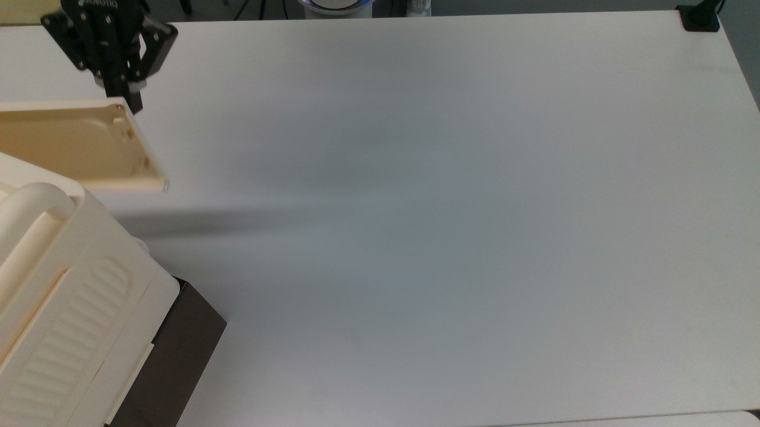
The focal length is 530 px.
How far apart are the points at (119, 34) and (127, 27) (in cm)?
1.1
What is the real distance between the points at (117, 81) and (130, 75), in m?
0.03
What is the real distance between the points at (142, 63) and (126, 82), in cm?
3.2
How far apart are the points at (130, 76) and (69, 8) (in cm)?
7.7
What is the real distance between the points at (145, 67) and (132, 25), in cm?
3.9
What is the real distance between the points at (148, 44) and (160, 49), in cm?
1.1
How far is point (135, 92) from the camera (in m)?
0.54
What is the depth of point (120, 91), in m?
0.56
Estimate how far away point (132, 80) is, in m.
0.54
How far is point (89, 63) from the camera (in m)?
0.53
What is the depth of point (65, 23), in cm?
51.6
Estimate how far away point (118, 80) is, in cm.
55.2
